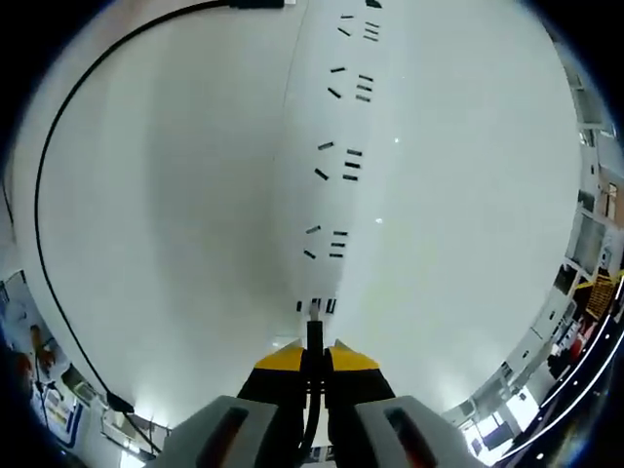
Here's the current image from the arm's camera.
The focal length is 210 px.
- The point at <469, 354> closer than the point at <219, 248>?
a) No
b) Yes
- a) No
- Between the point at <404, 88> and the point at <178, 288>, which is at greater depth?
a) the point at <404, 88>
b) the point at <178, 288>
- b) the point at <178, 288>
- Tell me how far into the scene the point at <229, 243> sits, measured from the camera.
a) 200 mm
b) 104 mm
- b) 104 mm
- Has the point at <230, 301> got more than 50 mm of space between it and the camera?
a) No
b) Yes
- b) Yes
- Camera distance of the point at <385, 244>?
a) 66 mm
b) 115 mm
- b) 115 mm
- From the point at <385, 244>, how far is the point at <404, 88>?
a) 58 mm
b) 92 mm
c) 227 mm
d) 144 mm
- b) 92 mm
